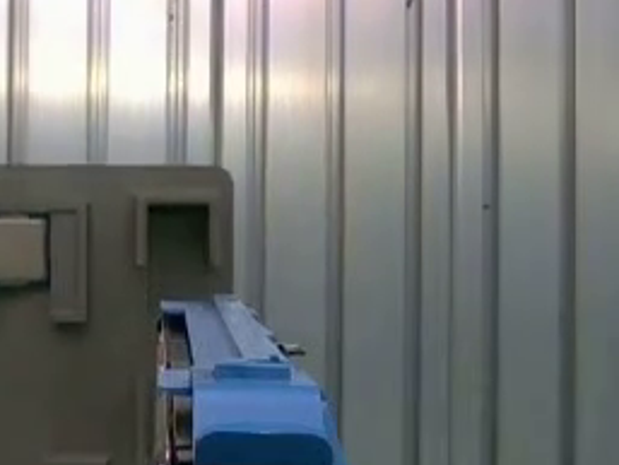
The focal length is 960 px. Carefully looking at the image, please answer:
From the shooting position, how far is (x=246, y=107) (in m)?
0.480

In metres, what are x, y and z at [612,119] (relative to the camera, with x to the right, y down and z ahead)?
(0.154, -0.059, 0.515)

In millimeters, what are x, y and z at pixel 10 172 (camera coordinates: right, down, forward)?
(-146, -29, 453)

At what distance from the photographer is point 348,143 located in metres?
0.490

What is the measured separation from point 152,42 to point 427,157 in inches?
5.94

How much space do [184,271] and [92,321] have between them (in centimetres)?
5.1

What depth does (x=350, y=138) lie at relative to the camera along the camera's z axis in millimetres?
491

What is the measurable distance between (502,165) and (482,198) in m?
0.020

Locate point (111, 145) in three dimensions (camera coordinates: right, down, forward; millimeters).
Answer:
(-99, -43, 468)

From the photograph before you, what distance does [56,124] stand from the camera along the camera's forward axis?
46.3 centimetres

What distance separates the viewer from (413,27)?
49.9 cm

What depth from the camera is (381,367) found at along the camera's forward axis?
49.6 cm

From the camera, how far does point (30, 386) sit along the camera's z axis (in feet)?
1.497

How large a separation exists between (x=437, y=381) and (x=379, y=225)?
0.084 m

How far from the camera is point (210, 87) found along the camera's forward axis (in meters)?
0.478

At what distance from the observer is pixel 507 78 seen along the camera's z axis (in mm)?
505

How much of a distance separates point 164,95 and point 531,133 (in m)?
0.189
